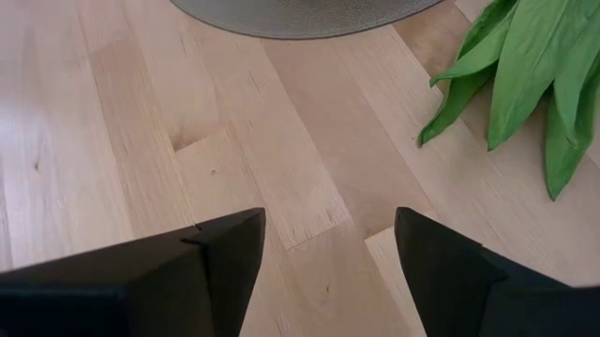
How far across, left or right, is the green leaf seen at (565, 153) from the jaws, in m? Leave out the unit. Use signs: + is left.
-0.142

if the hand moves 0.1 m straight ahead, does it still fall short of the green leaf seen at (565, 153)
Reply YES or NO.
NO

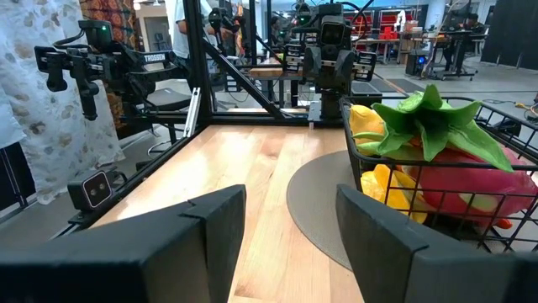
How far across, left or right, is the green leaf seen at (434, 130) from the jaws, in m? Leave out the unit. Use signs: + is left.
-0.144

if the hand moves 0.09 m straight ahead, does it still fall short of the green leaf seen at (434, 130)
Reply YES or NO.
YES

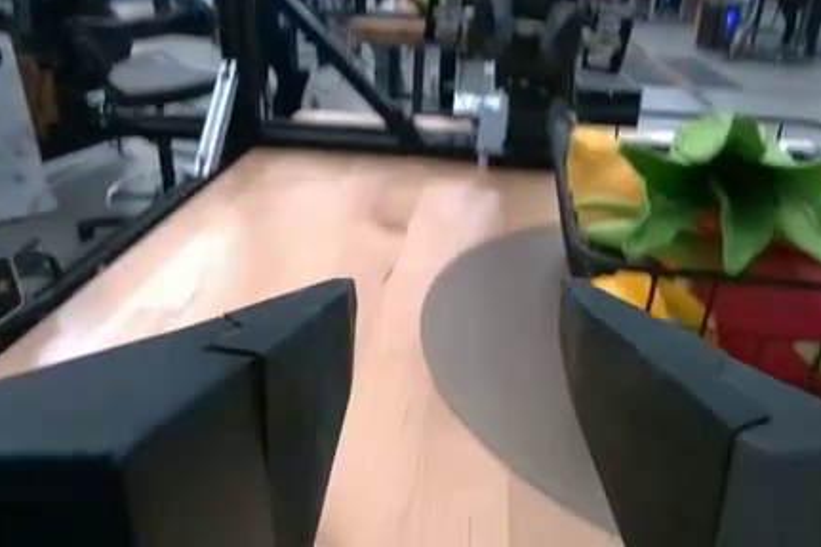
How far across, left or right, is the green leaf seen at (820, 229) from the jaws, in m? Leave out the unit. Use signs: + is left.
-0.164

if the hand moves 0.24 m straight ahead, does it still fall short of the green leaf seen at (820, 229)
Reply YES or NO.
NO

